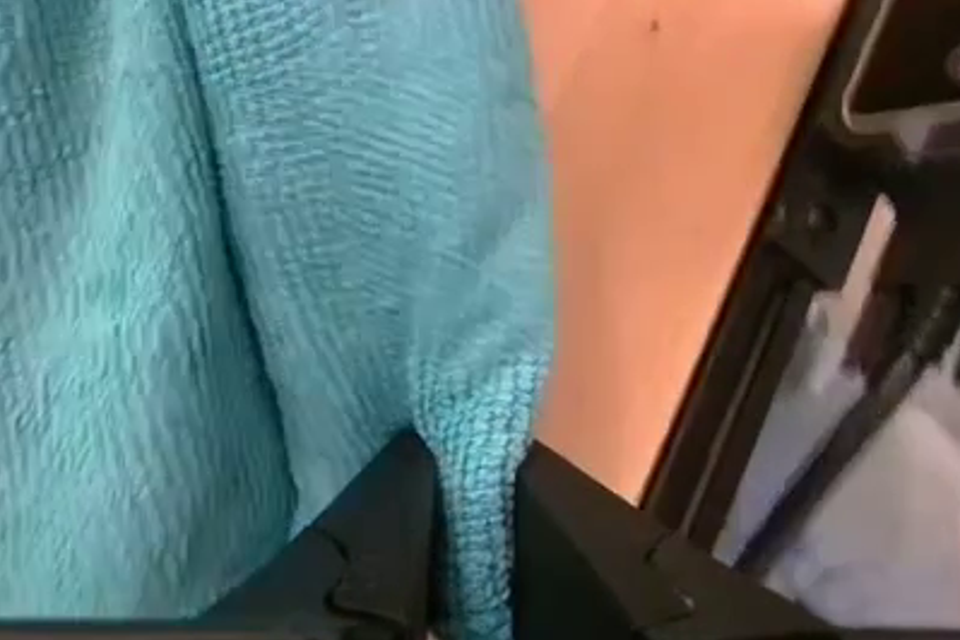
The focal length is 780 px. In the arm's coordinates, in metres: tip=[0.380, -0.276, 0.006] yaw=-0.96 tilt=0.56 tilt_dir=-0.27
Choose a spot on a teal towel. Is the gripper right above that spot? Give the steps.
Teal towel: pixel (477, 403)
Spot straight below the gripper: (425, 453)
Error right in the picture: about -0.008 m, ignoring height (the point only appears right of the landing spot because of the viewpoint)
Error up in the picture: about 0.012 m
Picture right, in the arm's axes = (cos(yaw), sin(yaw)) = (cos(-0.96), sin(-0.96)) = (0.574, -0.819)
Picture up, in the arm's axes = (-sin(yaw), cos(yaw)) = (0.819, 0.574)
Move = error right * picture right + error up * picture up = -0.008 * (0.574, -0.819) + 0.012 * (0.819, 0.574) = (0.005, 0.013) m
Goal = tip + move = (0.380, -0.276) + (0.005, 0.013) = (0.385, -0.263) m
Length of the move = sqrt(0.005^2 + 0.013^2) = 0.014 m
Lined up (within 0.02 m)? 0.014 < 0.02, so yes
